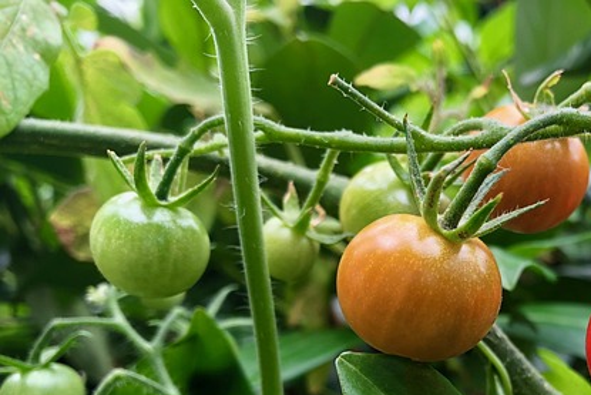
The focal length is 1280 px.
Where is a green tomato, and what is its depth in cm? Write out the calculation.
Position in the image: (148, 247)
Edges: (91, 227), (205, 265)
Size in pixels = sqrt((205 - 91)**2 + (265 - 227)**2) = 120 px
Physical size ~ 2.3 cm
Depth = focal length * physical size / size in pixels = 1280 * 2.3 / 120 = 24.5 cm
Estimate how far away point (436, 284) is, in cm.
22.6
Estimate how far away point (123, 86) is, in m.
0.323
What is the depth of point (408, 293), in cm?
22.7
